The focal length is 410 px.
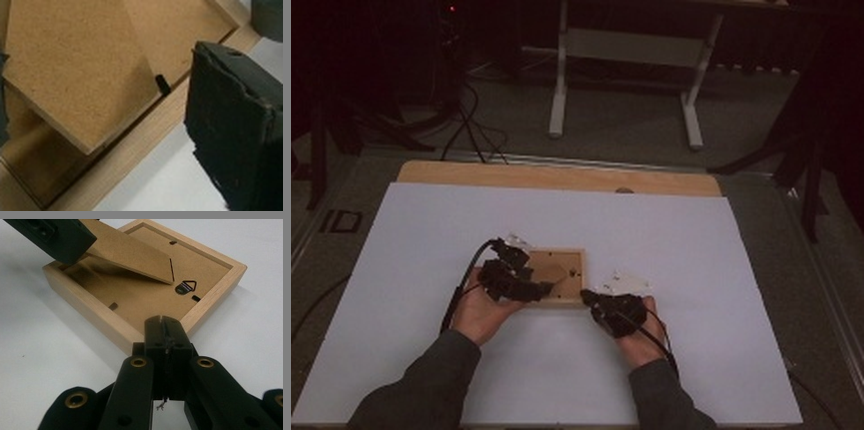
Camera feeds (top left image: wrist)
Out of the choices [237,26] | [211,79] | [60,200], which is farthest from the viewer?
[237,26]

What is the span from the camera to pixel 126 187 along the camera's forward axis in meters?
0.163

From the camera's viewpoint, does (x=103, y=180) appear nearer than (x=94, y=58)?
No

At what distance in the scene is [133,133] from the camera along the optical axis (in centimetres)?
13.6

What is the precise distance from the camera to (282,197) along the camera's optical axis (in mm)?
82

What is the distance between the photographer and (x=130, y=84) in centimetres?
10.1

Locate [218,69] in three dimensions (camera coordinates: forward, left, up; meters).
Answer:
(0.091, -0.016, 0.008)

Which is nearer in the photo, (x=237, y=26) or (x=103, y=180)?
(x=103, y=180)

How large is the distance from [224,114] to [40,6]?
5.7cm

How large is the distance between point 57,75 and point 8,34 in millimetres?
17

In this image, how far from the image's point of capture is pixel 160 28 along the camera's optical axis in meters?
0.154

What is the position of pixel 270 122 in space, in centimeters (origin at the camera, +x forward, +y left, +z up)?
(7.6, -2.1, -0.3)

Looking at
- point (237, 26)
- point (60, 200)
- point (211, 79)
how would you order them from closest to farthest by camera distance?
point (211, 79) < point (60, 200) < point (237, 26)

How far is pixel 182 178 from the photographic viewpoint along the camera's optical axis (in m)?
0.173

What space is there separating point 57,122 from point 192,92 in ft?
0.112

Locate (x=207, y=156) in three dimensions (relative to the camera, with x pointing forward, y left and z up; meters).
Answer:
(0.098, -0.014, -0.011)

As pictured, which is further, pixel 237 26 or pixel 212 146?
pixel 237 26

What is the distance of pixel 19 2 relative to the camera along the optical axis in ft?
0.357

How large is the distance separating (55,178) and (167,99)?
0.045m

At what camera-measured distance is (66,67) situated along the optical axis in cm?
9.7

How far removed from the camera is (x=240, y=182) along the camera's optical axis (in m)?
0.085

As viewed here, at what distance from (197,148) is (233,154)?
1.6cm
